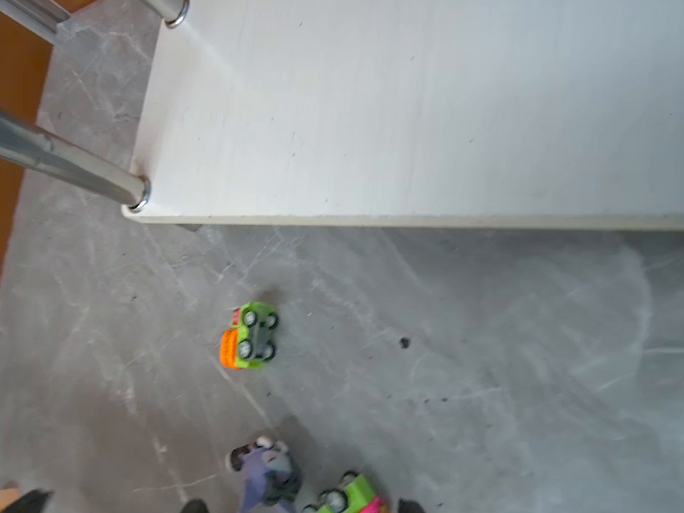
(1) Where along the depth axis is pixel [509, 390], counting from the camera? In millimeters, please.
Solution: Depth: 253 millimeters.
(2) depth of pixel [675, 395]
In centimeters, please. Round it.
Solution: It's about 22 centimeters away.
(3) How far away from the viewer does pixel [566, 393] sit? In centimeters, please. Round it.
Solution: Estimated at 24 centimeters.
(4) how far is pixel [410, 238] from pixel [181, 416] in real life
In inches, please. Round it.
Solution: My estimate is 10 inches.
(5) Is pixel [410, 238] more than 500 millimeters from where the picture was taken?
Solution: no
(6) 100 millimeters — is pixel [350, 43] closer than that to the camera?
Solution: no
